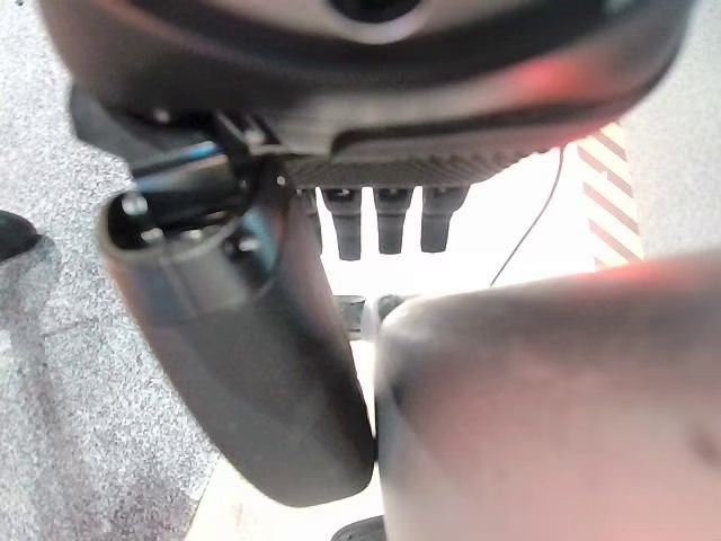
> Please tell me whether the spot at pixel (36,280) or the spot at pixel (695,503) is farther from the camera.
the spot at pixel (36,280)
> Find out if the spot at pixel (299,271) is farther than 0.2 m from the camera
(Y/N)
N
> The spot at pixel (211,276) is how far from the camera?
approximately 0.059 m
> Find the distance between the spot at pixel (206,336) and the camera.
approximately 0.066 m
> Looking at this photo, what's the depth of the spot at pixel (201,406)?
approximately 0.078 m
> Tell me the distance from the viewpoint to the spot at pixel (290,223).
approximately 0.069 m
